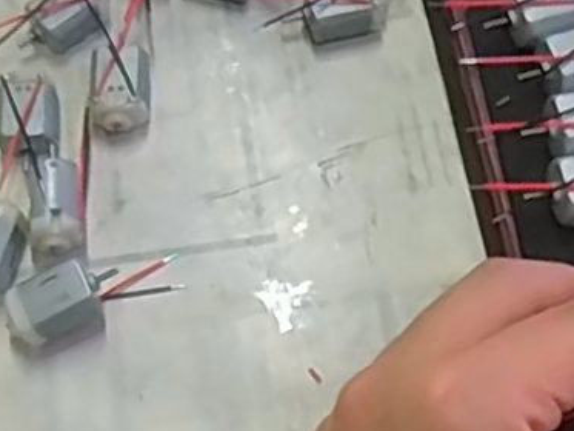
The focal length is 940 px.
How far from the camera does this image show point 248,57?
32.7 centimetres

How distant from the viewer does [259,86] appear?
0.323 meters

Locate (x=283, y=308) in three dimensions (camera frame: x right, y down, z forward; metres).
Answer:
(-0.001, 0.029, 0.293)

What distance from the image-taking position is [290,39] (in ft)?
1.087

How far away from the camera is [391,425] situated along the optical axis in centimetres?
20.5

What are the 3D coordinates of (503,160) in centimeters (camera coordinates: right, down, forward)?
(6.4, -1.6, 28.6)

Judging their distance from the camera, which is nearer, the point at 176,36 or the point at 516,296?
the point at 516,296

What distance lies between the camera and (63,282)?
274mm

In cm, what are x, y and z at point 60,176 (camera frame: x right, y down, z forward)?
(-7.1, -1.2, 29.3)

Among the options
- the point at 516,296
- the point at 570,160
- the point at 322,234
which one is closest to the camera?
the point at 516,296

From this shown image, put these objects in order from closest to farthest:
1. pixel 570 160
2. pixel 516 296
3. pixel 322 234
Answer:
pixel 516 296, pixel 570 160, pixel 322 234

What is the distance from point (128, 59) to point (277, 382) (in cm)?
11.6

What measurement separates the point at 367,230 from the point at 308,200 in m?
0.021

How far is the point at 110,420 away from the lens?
27.8 cm

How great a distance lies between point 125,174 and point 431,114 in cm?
10.4

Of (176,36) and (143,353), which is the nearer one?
(143,353)

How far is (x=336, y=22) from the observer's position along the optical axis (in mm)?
320

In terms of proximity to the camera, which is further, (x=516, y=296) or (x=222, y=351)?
(x=222, y=351)

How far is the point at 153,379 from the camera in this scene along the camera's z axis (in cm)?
28.4

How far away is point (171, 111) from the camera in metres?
0.319

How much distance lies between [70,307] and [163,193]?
2.18 inches

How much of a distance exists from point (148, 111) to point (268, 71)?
0.044m
